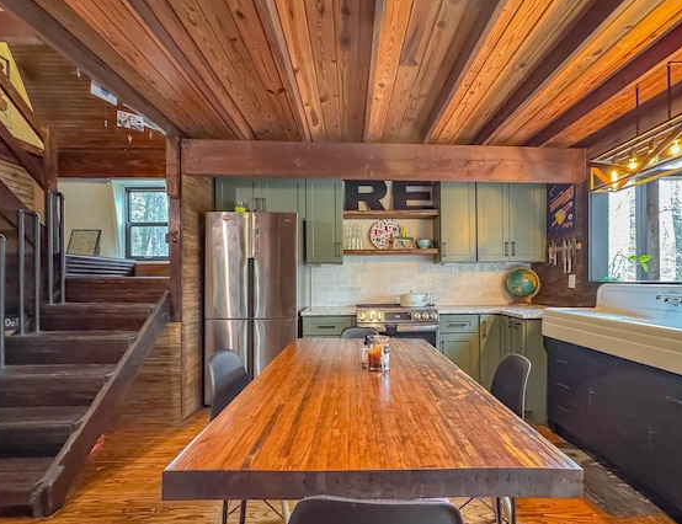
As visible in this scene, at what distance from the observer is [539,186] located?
159 inches

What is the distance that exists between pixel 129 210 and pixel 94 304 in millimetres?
3137

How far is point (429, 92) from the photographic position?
253 cm

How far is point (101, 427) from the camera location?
2.52 meters

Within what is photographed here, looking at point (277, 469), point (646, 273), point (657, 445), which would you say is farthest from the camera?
point (646, 273)

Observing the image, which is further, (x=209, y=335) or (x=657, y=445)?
(x=209, y=335)

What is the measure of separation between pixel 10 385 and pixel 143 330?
811 mm

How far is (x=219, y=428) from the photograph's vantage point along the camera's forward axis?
1.10 metres

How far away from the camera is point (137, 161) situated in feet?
17.7

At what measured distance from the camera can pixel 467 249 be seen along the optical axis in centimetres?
400

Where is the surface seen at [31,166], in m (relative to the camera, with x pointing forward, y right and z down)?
(3.59, -2.62, -0.80)

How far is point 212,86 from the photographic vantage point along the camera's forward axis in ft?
8.03

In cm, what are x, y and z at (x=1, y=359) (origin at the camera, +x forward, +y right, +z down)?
(287, -232, 68)

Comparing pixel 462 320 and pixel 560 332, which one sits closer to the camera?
pixel 560 332

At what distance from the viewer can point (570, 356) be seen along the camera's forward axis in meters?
2.80

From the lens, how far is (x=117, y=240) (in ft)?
19.7

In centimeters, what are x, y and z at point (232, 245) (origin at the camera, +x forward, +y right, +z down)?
(363, -96, -14)

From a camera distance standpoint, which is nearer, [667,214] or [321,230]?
[667,214]

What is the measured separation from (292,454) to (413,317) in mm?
2843

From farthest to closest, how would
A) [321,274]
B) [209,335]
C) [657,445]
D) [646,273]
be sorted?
[321,274], [209,335], [646,273], [657,445]

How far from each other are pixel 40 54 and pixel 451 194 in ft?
15.3

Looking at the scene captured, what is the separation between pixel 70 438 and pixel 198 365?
4.60 ft

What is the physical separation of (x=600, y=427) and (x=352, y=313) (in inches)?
82.5
